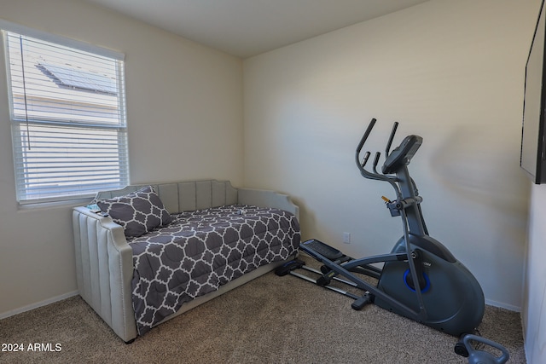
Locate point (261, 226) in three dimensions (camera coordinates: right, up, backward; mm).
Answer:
(-114, -440, -2781)

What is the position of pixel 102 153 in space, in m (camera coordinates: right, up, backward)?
(-1.61, 0.27, -2.66)

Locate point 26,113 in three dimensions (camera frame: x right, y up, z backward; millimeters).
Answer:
(-1939, 536, -2203)

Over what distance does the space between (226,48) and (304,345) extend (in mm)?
3311

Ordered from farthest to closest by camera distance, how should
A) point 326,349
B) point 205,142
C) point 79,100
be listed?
point 205,142
point 79,100
point 326,349

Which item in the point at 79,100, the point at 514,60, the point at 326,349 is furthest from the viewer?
the point at 79,100

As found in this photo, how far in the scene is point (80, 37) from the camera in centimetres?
243

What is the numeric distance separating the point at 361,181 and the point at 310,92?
3.90 feet

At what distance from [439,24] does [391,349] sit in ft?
8.43

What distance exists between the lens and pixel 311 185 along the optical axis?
3342mm

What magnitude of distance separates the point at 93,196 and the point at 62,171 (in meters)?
0.32

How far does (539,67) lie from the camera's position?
1121 millimetres

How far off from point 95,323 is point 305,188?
237 centimetres

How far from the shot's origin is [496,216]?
2.24m

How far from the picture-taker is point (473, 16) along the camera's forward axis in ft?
7.31

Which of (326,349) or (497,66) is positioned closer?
(326,349)

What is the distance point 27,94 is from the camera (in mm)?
2205

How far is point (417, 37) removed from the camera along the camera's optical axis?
2.50 meters

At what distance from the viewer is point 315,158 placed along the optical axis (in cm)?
328

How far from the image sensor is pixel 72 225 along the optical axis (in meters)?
2.45

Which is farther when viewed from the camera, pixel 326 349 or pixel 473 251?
pixel 473 251

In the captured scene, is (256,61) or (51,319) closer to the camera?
(51,319)

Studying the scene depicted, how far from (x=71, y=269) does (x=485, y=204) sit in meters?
3.55
